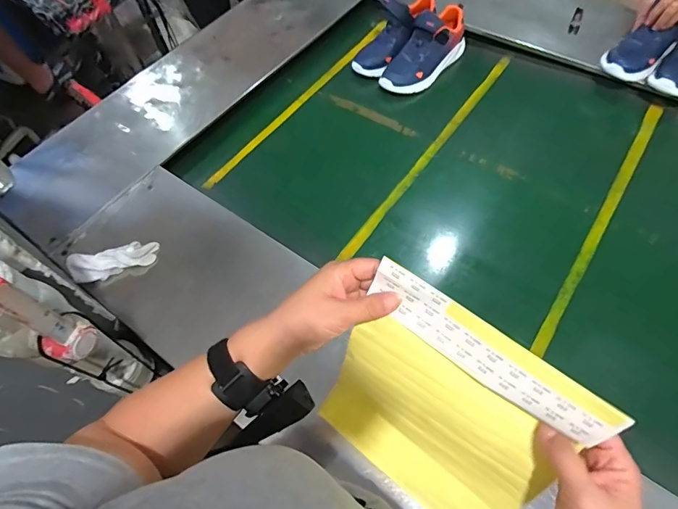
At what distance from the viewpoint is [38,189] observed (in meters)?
0.874

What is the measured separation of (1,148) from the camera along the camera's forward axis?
6.145 feet

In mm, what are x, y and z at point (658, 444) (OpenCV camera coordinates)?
(503, 299, 659)

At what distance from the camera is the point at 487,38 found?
3.580 ft

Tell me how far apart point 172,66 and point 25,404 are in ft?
2.675

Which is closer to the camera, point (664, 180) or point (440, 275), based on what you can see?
point (440, 275)

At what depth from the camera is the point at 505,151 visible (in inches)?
36.02

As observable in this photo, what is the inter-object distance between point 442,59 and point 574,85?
347 mm

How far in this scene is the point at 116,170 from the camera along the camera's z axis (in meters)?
0.930

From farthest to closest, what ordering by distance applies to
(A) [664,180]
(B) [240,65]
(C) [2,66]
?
(C) [2,66], (B) [240,65], (A) [664,180]

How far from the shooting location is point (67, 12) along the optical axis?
3.987ft

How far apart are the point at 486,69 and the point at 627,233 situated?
0.533m

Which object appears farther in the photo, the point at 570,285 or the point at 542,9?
the point at 542,9

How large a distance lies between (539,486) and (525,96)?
1.036 metres

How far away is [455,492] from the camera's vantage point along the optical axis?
43.2cm

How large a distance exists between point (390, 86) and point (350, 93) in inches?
3.88

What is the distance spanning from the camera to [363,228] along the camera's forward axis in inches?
31.83

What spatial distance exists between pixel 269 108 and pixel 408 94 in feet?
1.115

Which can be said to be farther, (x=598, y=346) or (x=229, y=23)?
(x=229, y=23)

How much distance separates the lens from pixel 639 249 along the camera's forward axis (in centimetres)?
74.2

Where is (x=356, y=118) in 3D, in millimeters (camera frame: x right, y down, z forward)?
(41, -315, 970)

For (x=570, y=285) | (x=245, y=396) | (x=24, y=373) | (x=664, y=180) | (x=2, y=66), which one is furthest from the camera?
(x=2, y=66)

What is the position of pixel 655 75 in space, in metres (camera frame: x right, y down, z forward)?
(0.683, -0.386, 0.904)
